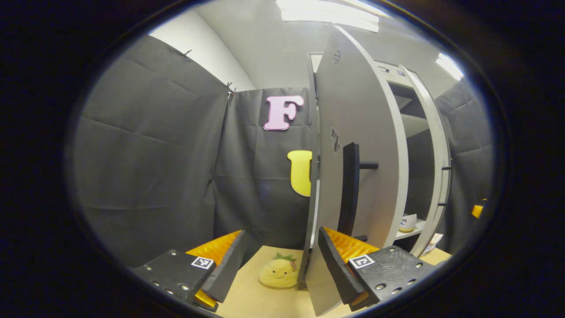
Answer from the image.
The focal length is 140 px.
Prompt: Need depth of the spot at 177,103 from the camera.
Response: I'd say 625 mm.

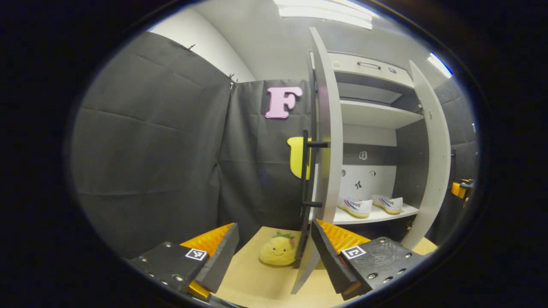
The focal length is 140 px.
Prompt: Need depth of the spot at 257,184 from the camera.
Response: I'd say 1058 mm.

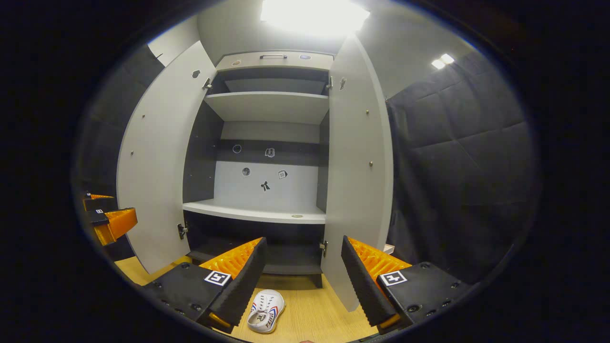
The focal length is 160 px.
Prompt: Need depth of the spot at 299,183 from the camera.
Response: I'd say 695 mm.

